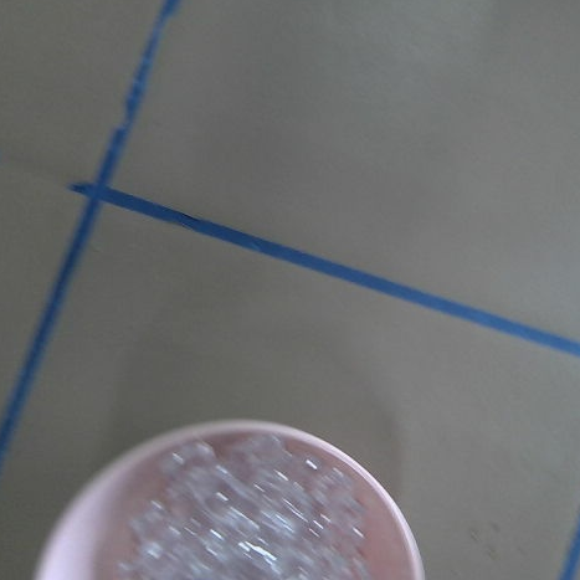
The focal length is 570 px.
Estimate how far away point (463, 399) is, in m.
0.408
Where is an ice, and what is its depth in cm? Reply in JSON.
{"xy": [258, 511], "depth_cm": 35.4}
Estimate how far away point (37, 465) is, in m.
0.384
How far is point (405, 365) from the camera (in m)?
0.405
